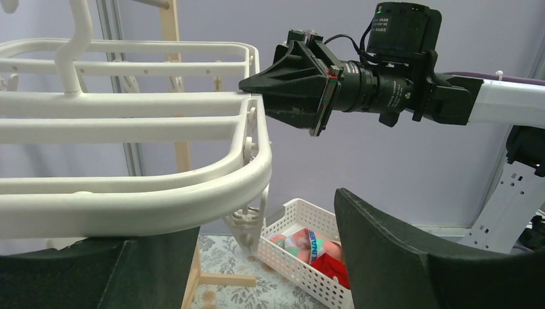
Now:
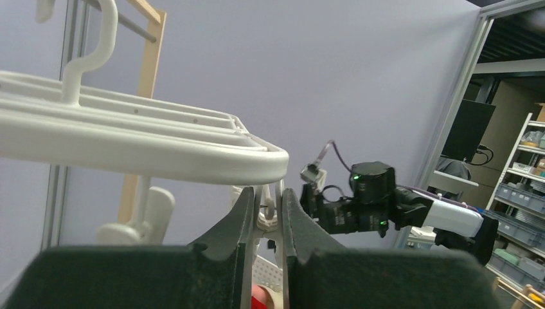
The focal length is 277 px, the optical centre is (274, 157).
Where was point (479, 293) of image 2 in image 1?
on the gripper
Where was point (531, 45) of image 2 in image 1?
out of view
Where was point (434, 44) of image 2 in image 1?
out of view
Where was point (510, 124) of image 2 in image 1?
out of view
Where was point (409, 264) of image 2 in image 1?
on the gripper
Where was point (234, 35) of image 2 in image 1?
out of view
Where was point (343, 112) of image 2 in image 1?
hidden
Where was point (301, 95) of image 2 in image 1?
[350, 28]
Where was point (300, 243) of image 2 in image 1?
on the gripper
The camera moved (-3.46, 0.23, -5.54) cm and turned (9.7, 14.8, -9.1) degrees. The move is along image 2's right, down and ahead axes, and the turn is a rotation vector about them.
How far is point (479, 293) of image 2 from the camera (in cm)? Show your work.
In image 1: it moves with the camera, so can't triangulate
Depth by eye ≈ 3.1 cm
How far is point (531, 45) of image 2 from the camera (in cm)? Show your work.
In image 1: out of view, so can't triangulate
Depth by eye ≈ 354.4 cm
